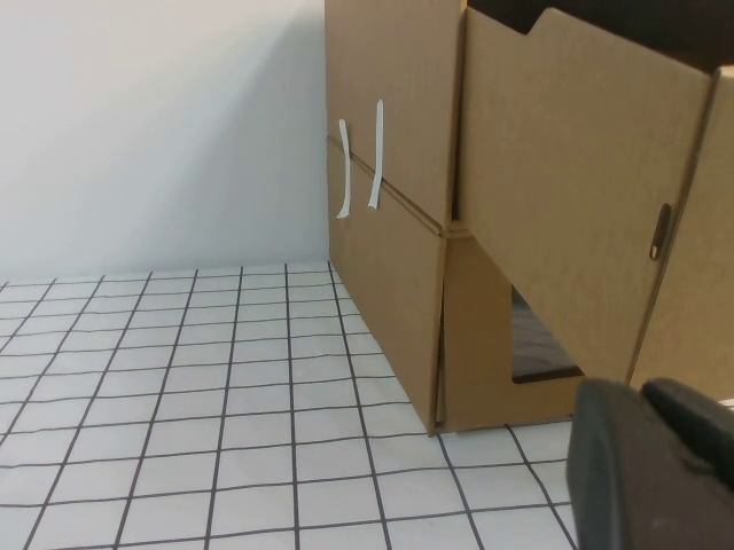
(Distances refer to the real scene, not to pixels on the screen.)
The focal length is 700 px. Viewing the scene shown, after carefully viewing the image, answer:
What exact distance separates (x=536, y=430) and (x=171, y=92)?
1.455ft

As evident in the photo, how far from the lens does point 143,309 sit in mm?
640

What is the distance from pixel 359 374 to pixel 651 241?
0.315 metres

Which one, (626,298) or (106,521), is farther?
(106,521)

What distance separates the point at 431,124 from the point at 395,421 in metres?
0.191

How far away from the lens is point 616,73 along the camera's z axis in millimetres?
228

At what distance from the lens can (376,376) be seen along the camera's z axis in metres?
0.506

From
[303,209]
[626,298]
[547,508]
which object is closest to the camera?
[626,298]

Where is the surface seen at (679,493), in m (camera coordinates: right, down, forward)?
(0.036, 0.025, 0.081)

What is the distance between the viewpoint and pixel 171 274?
724mm

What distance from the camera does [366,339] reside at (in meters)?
0.562

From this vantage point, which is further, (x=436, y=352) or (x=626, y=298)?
(x=436, y=352)

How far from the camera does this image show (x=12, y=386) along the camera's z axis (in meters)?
0.514

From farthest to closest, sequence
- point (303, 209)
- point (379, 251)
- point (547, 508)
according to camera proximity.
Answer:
1. point (303, 209)
2. point (379, 251)
3. point (547, 508)

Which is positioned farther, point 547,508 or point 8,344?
point 8,344

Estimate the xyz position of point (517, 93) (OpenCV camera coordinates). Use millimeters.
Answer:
(62, -80, 295)

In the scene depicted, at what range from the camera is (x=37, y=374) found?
0.530m

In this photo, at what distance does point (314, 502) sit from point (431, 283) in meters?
0.138

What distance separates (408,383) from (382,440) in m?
0.052

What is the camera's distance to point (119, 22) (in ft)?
2.022

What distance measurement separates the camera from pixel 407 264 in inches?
17.53

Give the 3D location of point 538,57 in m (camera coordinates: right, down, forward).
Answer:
(0.066, -0.088, 0.275)

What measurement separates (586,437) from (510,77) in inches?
8.79
